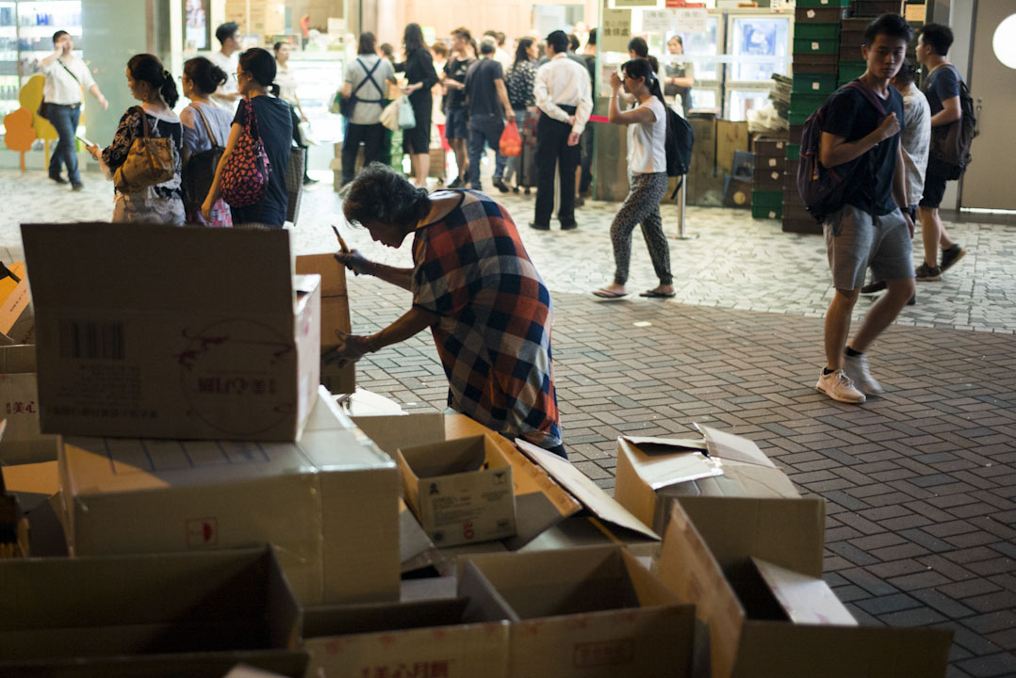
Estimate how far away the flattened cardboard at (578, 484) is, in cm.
296.5
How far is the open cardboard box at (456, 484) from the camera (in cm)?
277.3
